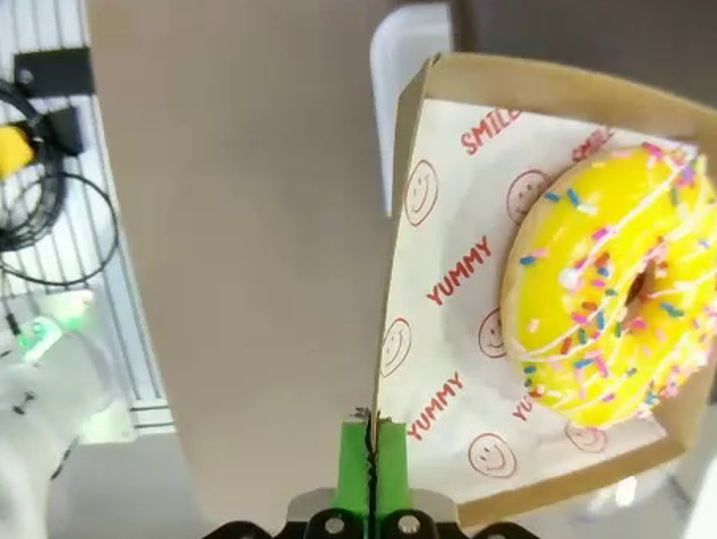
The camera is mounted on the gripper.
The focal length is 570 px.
Q: How much distance separates the camera from the yellow donut near 616,283, in metres? Answer in a sentence.
A: The camera's distance to the yellow donut near 616,283 comes out to 0.145 m.
Q: Now determine: the tray near 431,79 or the paper liner near 471,334, which is farther from the camera? Answer in a sentence.
A: Between the paper liner near 471,334 and the tray near 431,79, the one that lies farther from the camera is the paper liner.
Q: In terms of distance from the camera, by what margin does the spot at 86,188 exceed the spot at 581,256, in metres? Answer in a sentence.
A: The distance from the camera to the spot at 86,188 exceeds that to the spot at 581,256 by 0.500 m.
Q: The spot at 289,280 or the spot at 716,473, which one's closer? Answer in a sentence.
A: For the spot at 716,473 versus the spot at 289,280, closer to the camera is the spot at 289,280.
